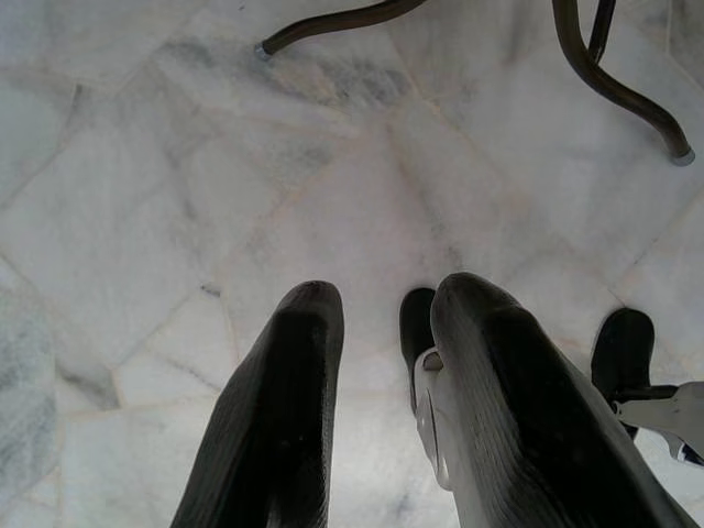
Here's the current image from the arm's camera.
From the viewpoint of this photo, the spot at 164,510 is 0.666 metres away.
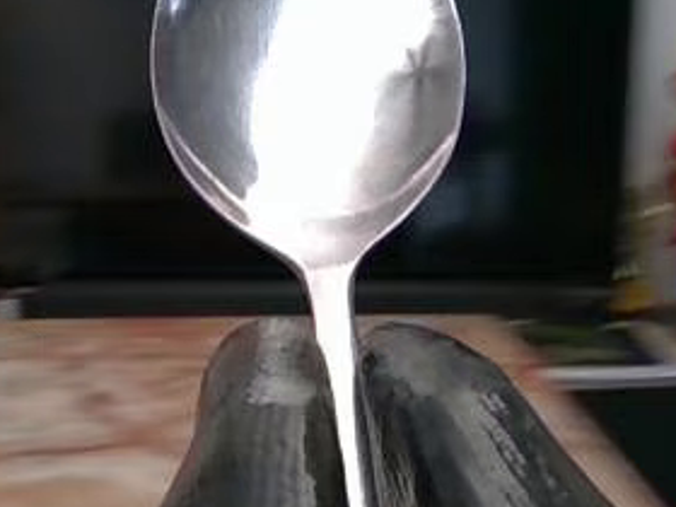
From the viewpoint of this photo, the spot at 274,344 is 0.091 metres away.
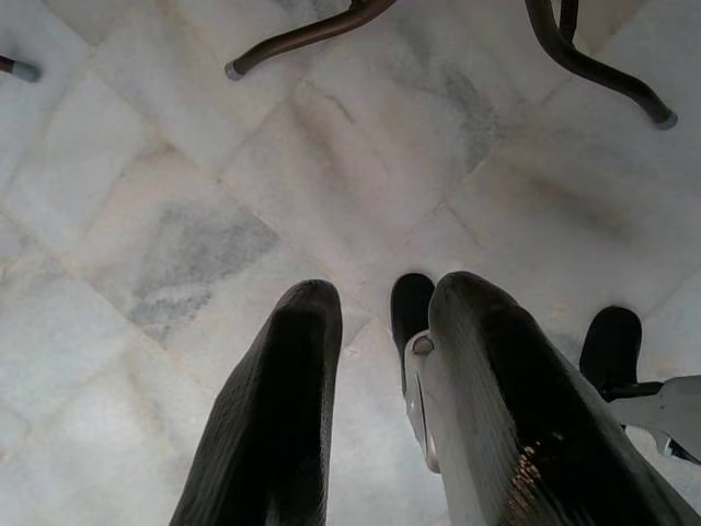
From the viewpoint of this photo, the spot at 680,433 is 0.423 metres away.
